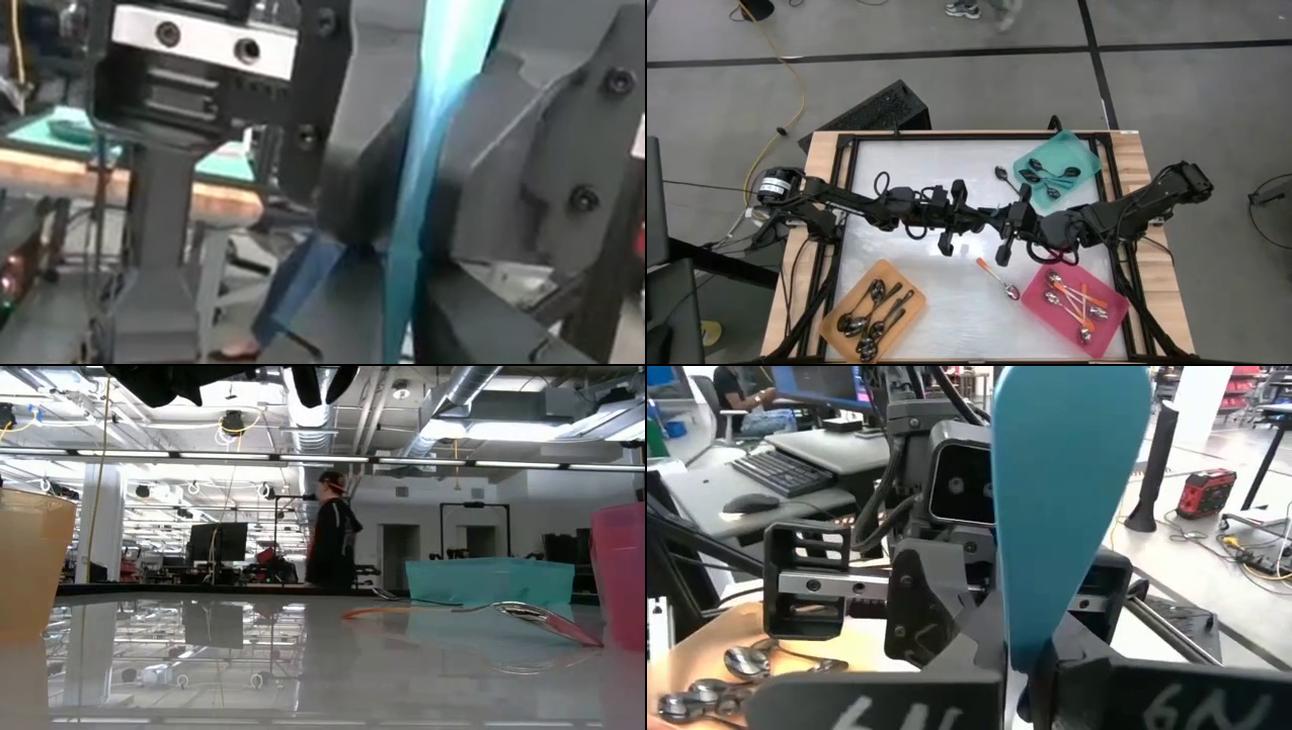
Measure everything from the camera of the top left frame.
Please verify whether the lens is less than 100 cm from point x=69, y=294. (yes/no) No
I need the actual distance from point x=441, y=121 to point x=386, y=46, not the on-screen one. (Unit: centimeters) About 3.5 cm
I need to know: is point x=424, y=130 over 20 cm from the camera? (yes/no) No
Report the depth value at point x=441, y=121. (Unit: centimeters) About 10.0 cm
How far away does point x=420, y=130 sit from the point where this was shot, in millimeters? About 99 mm
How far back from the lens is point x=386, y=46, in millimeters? About 130 mm
